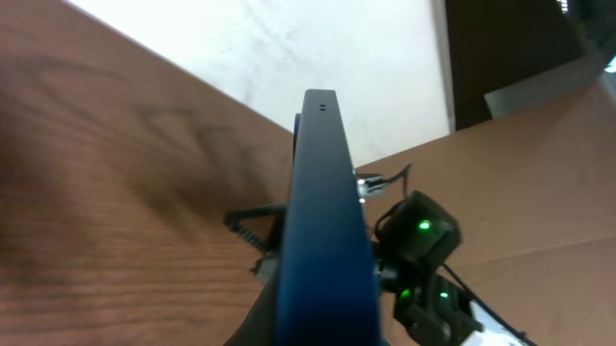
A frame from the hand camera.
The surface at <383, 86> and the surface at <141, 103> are 0.458 m apart.
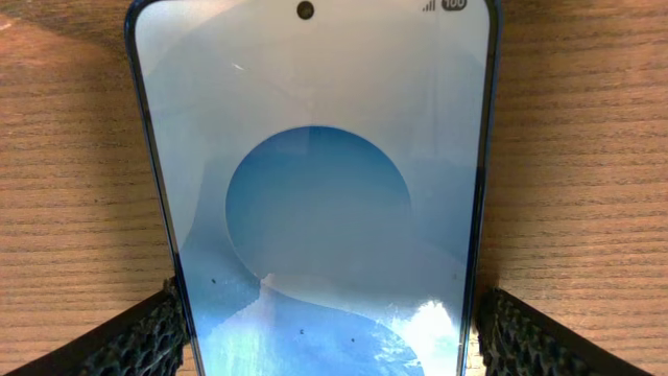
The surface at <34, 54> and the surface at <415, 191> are 0.094 m apart.
